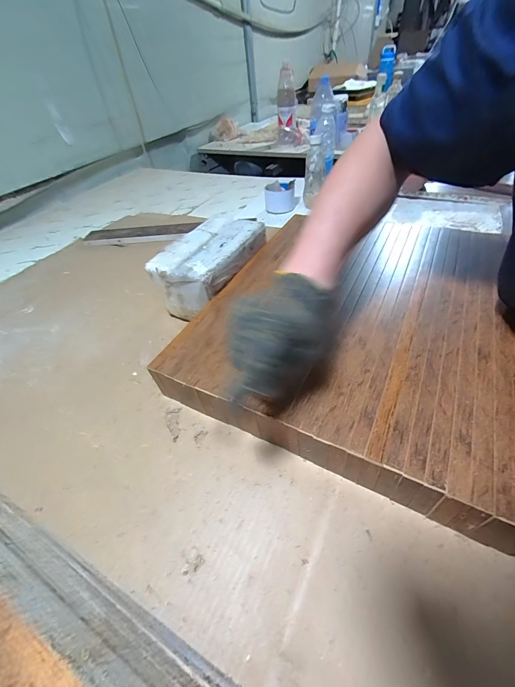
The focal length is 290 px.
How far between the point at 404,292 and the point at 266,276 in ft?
0.677

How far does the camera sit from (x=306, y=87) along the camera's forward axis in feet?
7.190

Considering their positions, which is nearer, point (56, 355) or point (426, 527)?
point (426, 527)

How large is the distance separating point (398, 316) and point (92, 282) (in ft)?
2.017

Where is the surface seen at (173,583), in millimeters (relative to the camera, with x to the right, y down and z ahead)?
(-73, 209, 253)

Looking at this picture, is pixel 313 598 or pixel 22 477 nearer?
pixel 313 598

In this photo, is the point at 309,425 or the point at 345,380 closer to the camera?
the point at 309,425

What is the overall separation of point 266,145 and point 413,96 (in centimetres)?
140.9

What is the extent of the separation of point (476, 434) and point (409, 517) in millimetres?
97

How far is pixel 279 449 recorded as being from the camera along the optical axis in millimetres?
325

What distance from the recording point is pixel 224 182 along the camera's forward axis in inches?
41.52

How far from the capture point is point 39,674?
12.4 cm

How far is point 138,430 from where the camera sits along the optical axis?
1.198ft

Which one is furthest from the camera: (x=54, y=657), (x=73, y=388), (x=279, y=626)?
(x=73, y=388)

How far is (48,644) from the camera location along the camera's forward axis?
0.435 ft

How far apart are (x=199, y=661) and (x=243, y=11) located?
7.734 feet

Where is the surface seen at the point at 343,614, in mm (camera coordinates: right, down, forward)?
(67, 211, 223)

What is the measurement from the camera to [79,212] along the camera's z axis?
0.964 meters

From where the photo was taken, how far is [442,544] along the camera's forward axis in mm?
247

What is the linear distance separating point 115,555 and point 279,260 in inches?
17.87

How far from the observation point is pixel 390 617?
0.714 feet

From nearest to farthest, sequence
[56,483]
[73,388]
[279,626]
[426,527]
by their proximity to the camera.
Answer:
[279,626] → [426,527] → [56,483] → [73,388]

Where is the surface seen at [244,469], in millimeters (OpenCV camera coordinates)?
(-14, 137, 312)
